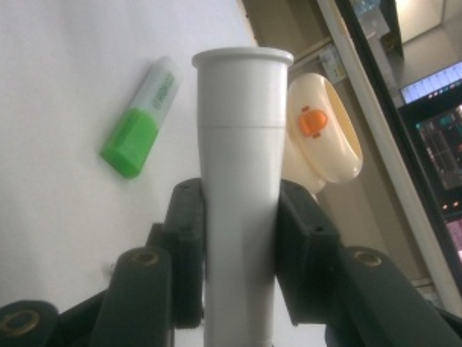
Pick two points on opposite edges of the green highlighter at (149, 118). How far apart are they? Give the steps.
Real size ~ 2.3 cm
Opposite edges: (129, 107), (160, 125)
Apparent size = sqrt((160 - 129)**2 + (125 - 107)**2) = 36 px
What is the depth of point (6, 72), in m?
0.157
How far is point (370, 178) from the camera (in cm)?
157.5
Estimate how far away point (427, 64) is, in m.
3.889
